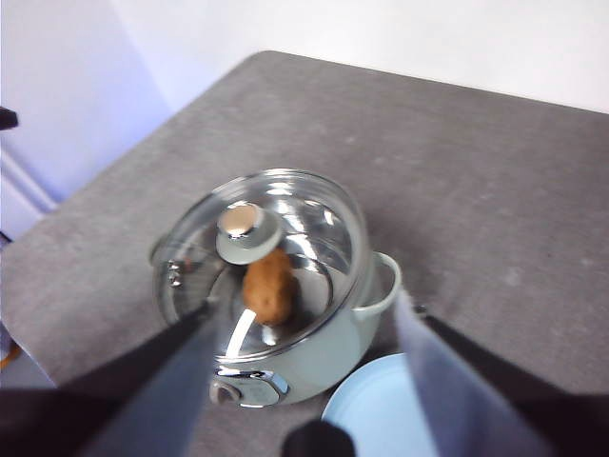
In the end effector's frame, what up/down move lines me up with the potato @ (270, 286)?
In gripper coordinates, the vertical correction needed to align with the potato @ (270, 286) is 16.0cm down.
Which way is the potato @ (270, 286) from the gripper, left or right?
Aligning the TCP with the potato @ (270, 286) requires a shift to the left.
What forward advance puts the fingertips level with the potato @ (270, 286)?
The approach depth from the fingertips to the potato @ (270, 286) is about 30.3cm.
